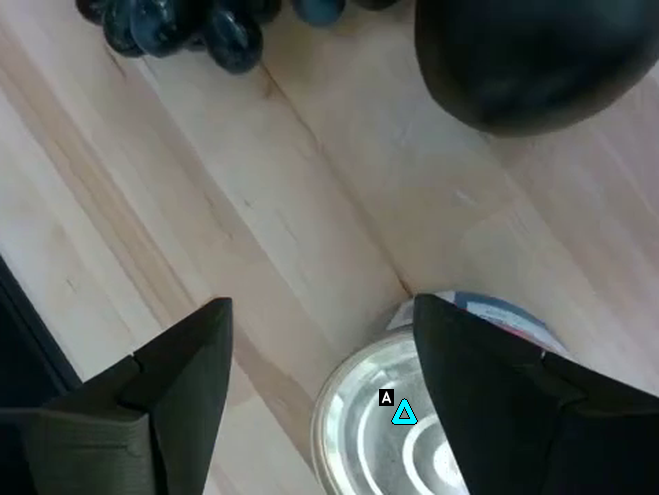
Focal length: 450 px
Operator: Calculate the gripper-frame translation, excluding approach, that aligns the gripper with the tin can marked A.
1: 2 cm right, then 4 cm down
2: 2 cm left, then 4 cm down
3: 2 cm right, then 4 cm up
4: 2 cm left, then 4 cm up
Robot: 1
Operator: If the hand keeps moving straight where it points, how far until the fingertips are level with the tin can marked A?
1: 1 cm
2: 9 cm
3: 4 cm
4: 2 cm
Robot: 1
